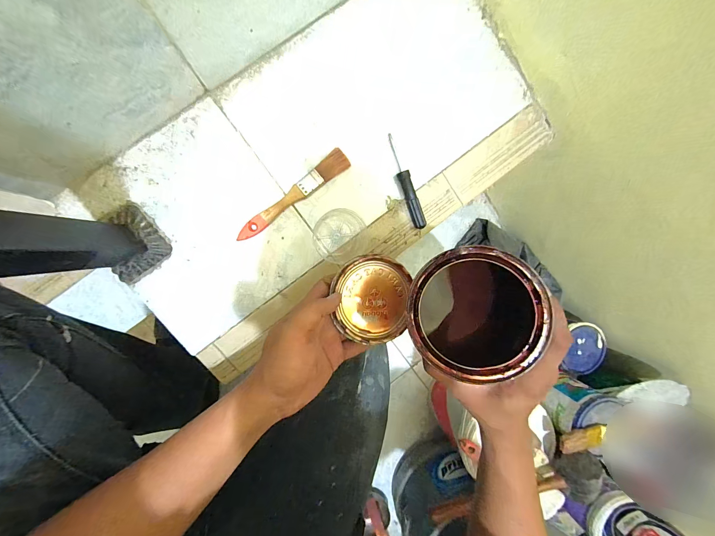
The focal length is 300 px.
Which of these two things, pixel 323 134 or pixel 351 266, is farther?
pixel 323 134

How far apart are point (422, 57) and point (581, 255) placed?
1.563 ft

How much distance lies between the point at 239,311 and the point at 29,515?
0.244 metres

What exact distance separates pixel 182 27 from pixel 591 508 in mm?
887

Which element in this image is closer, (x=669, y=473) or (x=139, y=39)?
(x=139, y=39)

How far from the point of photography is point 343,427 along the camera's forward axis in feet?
1.519

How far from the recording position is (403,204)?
0.432m

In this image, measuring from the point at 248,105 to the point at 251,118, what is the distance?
1.6 cm

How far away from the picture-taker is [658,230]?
1.415ft

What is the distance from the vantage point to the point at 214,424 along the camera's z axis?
0.271 metres

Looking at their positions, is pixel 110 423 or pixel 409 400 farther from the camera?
pixel 409 400

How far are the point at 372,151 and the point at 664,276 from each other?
1.657 ft

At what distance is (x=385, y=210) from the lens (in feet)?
1.407

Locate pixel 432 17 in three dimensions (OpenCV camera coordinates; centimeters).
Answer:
(10.5, -35.0, 42.0)

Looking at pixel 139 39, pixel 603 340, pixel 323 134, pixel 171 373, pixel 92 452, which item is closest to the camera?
pixel 139 39

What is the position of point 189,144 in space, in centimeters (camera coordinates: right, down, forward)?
(-21.3, -15.6, 38.1)

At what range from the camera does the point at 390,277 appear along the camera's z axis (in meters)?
0.354

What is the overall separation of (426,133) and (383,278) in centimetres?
23.5

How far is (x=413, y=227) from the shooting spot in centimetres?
43.6

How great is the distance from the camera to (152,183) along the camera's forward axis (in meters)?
0.377

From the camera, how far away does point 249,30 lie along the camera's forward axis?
12.92 inches

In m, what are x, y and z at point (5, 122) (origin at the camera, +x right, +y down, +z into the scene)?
(-0.292, -0.120, 0.249)

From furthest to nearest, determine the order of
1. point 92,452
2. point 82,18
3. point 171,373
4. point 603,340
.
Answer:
point 603,340 → point 171,373 → point 92,452 → point 82,18
